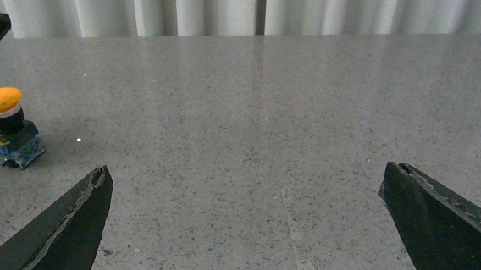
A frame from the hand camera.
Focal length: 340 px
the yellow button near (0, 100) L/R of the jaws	left
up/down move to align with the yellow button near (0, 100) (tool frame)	0.087 m down
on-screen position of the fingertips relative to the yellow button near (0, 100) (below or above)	below
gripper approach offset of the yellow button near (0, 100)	0.193 m
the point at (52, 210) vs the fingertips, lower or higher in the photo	lower
